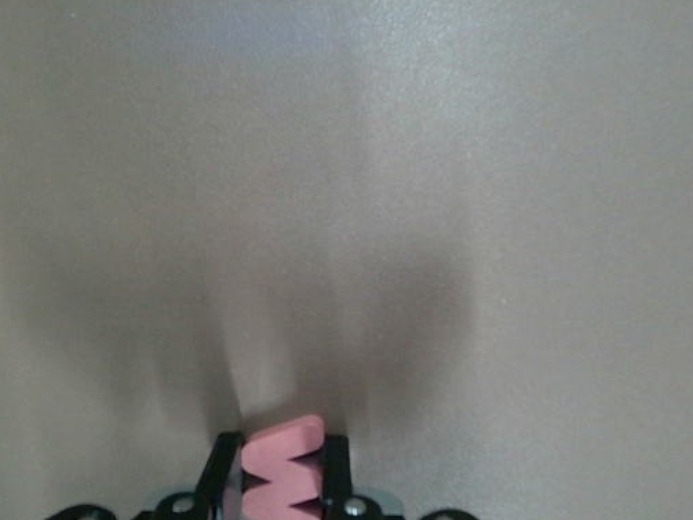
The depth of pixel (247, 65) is fifteen centimetres.
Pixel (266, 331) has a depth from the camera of fifteen centimetres.
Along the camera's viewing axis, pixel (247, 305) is fifteen centimetres out.
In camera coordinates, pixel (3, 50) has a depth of fifteen centimetres.
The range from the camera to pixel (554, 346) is fifteen centimetres.
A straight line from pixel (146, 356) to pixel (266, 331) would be four centimetres long.
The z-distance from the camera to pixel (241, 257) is fifteen centimetres.
